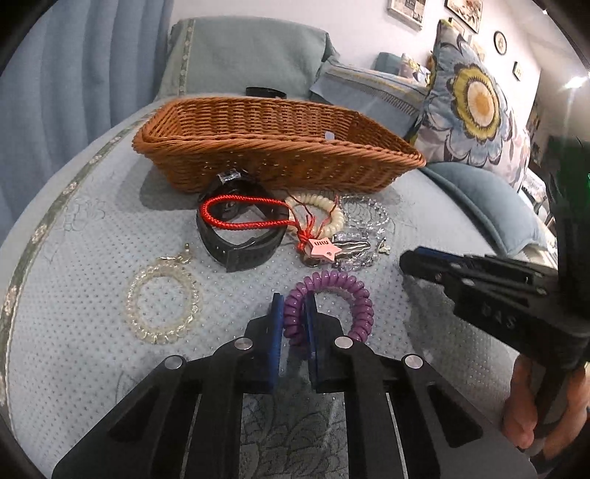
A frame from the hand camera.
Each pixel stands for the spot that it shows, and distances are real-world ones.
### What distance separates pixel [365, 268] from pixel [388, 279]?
2.0 cm.

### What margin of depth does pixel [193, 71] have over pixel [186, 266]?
61.7 cm.

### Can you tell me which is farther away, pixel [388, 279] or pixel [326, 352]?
Pixel [388, 279].

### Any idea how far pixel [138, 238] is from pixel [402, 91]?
68.9 cm.

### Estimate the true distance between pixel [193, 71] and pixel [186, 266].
110.6 cm.

